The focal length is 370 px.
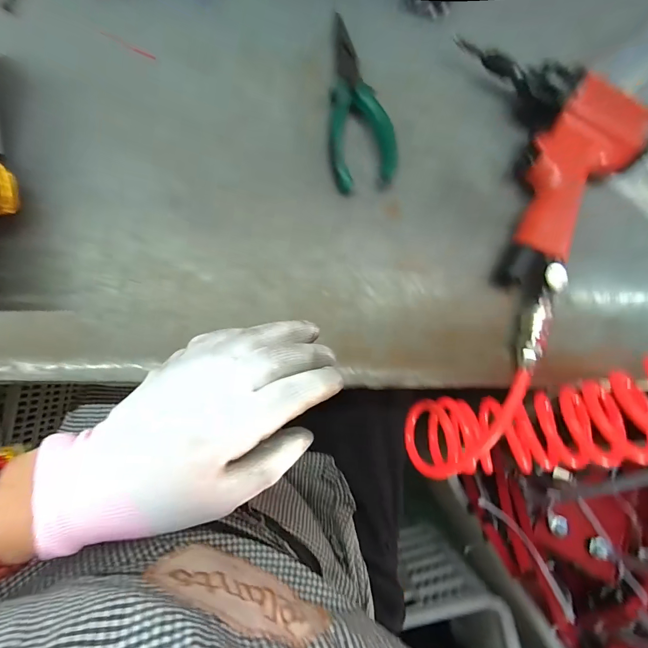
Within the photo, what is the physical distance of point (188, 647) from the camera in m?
0.150

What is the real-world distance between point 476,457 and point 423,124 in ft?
0.965

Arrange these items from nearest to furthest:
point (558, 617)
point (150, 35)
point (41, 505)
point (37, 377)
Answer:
point (41, 505), point (37, 377), point (150, 35), point (558, 617)

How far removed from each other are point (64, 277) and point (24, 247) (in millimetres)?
37

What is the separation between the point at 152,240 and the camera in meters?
0.299

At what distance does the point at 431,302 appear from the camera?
0.309 m

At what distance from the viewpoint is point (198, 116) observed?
12.30 inches

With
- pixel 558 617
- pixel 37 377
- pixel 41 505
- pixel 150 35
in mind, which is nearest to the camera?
pixel 41 505

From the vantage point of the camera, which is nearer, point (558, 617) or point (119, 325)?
point (119, 325)

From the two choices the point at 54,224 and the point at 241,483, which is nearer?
the point at 241,483

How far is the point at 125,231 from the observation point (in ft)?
0.970

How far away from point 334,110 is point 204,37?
0.130 m

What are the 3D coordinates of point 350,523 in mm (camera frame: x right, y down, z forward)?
(26, 197, 365)

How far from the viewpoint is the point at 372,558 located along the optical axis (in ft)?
1.239

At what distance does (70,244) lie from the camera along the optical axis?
0.954ft

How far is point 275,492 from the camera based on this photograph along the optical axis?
0.367 m

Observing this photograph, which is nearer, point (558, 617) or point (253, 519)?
point (253, 519)

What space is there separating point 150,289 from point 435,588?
0.801 metres

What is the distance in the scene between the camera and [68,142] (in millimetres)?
295

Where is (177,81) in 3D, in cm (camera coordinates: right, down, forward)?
(-12.4, -20.4, 31.2)

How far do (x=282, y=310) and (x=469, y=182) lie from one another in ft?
0.632

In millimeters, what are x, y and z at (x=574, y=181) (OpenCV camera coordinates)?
(202, -115, 299)

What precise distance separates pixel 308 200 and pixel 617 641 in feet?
3.177
